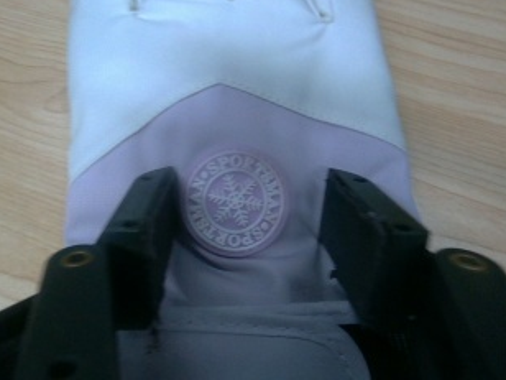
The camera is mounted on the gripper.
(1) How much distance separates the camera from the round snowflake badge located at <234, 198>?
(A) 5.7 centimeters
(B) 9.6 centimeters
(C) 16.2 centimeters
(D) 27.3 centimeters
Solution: B
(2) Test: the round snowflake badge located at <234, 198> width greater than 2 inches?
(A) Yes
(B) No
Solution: B
